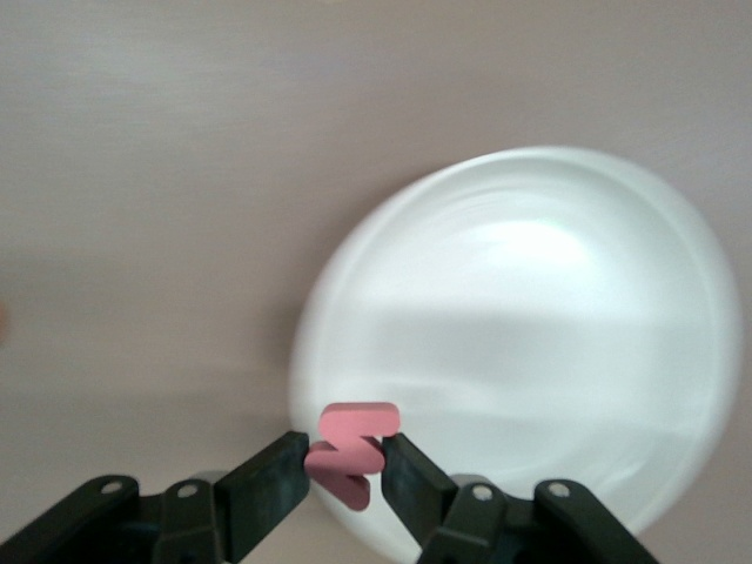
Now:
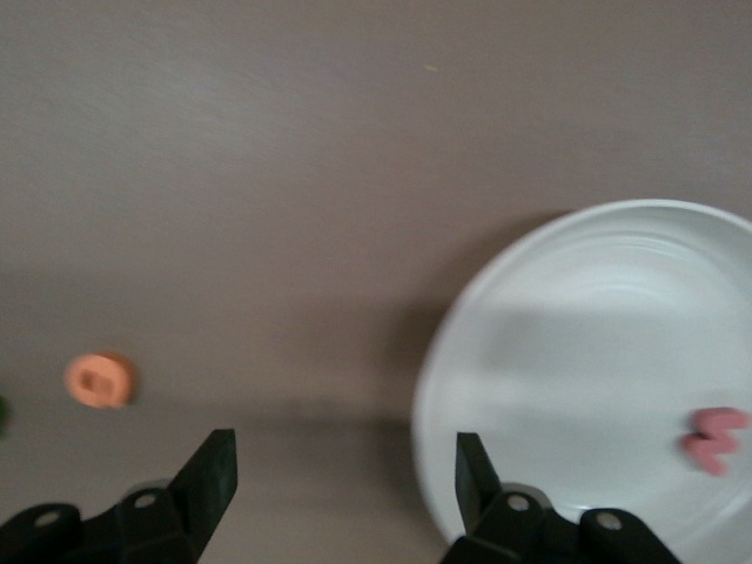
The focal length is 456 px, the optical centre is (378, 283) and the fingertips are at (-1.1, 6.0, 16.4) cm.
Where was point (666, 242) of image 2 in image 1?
[550, 197]
